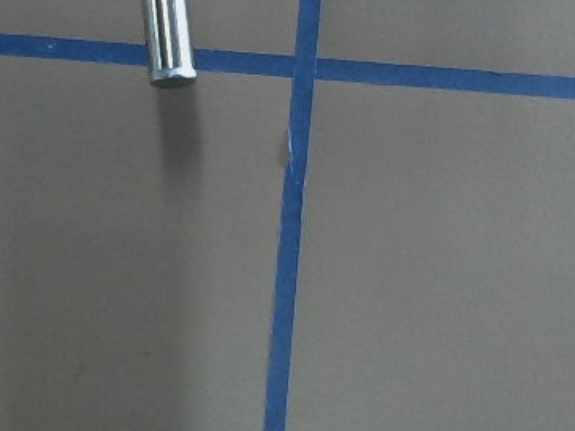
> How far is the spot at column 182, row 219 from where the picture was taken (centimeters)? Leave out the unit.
33.9
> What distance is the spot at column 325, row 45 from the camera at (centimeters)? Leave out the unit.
33.5
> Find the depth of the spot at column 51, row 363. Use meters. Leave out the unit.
0.342
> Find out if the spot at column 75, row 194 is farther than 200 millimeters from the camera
yep
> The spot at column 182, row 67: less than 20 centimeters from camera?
nope
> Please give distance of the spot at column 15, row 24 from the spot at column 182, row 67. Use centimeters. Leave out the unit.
10.7
